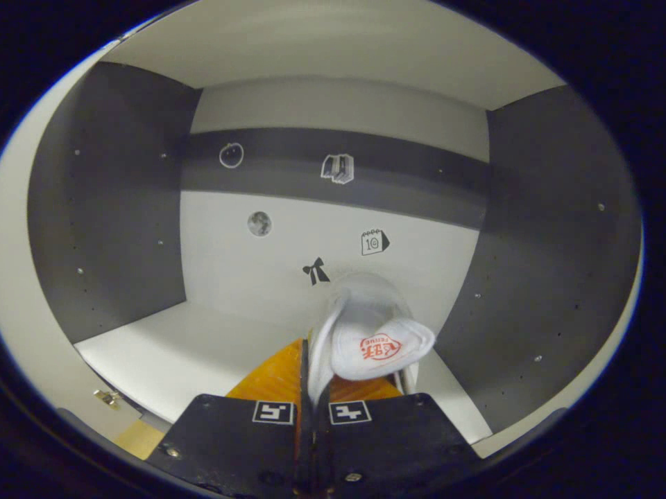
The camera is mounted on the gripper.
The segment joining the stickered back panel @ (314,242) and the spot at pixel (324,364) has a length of 23 cm.
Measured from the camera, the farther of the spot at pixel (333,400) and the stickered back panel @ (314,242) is the stickered back panel @ (314,242).
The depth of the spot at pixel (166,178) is 26 cm.
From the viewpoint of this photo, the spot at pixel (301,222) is 31 cm away.
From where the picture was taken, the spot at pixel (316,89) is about 25 cm away.
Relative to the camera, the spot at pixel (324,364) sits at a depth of 11 cm.
